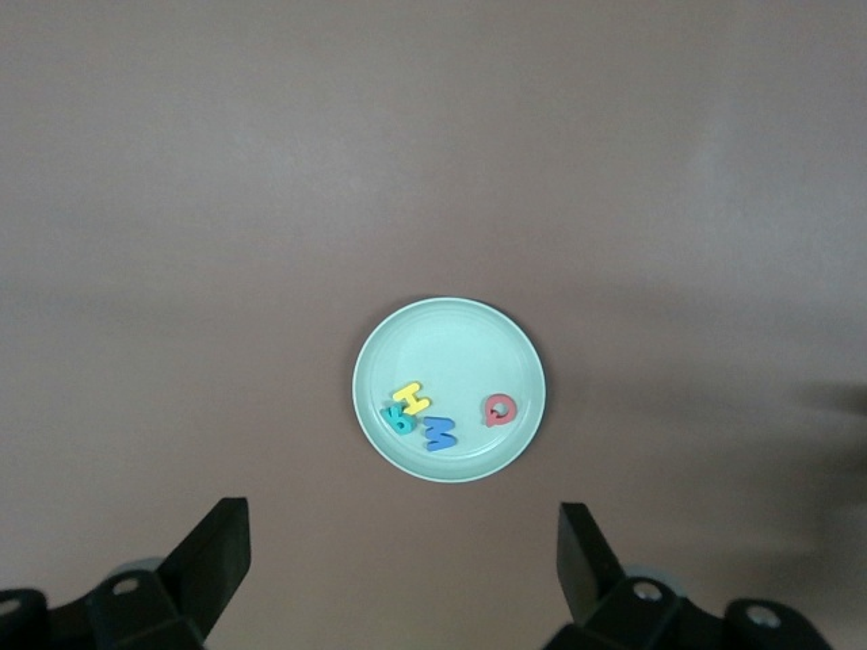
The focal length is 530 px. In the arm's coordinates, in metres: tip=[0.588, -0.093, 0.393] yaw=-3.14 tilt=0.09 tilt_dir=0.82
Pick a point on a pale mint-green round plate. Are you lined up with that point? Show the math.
Pale mint-green round plate: pixel (453, 345)
Where the gripper would land: (452, 330)
Offset right in the picture ≈ 0.000 m
Offset up in the picture ≈ -0.016 m
Picture right, in the arm's axes = (cos(yaw), sin(yaw)) = (cos(-3.14), sin(-3.14)) = (-1.000, -0.002)
Picture up, in the arm's axes = (-sin(yaw), cos(yaw)) = (0.002, -1.000)
Move = offset right × picture right + offset up × picture up = 0.000 × (-1.000, -0.002) + (-0.016) × (0.002, -1.000) = (0.000, 0.016) m
Target = tip + move = (0.588, -0.093) + (0.000, 0.016) = (0.588, -0.077) m
Distance to move = √(0.000² + 0.016²) = 0.016 m
Lined up (within 0.02 m)? 0.016 < 0.02, so yes
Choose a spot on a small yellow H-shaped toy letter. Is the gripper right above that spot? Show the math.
Small yellow H-shaped toy letter: pixel (416, 405)
Where the gripper would land: (452, 330)
Offset right in the picture ≈ -0.040 m
Offset up in the picture ≈ -0.080 m
Picture right, in the arm's axes = (cos(yaw), sin(yaw)) = (cos(-3.14), sin(-3.14)) = (-1.000, -0.002)
Picture up, in the arm's axes = (-sin(yaw), cos(yaw)) = (0.002, -1.000)
Move = offset right × picture right + offset up × picture up = -0.040 × (-1.000, -0.002) + (-0.080) × (0.002, -1.000) = (0.040, 0.080) m
Target = tip + move = (0.588, -0.093) + (0.040, 0.080) = (0.628, -0.013) m
Distance to move = √(0.040² + 0.080²) = 0.089 m
Lined up (within 0.02 m)? 0.089 ≥ 0.02, so no
